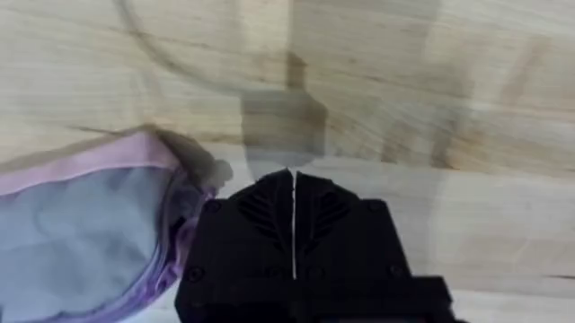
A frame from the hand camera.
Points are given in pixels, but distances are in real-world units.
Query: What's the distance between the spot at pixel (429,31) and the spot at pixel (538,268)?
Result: roughly 0.248 m
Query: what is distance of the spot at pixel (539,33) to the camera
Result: roughly 0.168 m
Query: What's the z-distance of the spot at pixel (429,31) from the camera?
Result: roughly 0.168 m
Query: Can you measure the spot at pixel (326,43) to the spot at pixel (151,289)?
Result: roughly 0.162 m
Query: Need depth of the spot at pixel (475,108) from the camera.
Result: roughly 0.194 m
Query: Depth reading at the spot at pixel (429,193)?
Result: roughly 0.235 m
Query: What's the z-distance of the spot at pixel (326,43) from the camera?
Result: roughly 0.172 m
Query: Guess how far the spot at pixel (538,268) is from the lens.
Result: roughly 0.287 m
